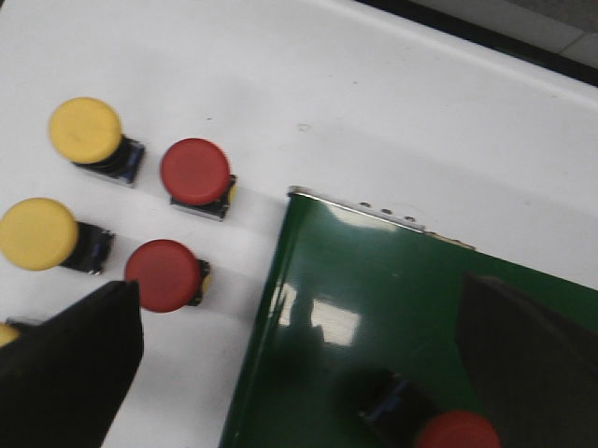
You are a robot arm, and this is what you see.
Of point (394, 249) and point (401, 167), the camera is closer to point (394, 249).
Of point (78, 290) and point (529, 187), the camera is closer to point (78, 290).
Point (581, 181) is at a depth of 36.9 centimeters.
In camera coordinates, point (387, 66) has a depth of 36.5 centimeters.
The range from the camera to point (97, 50) is 33.6 centimeters.
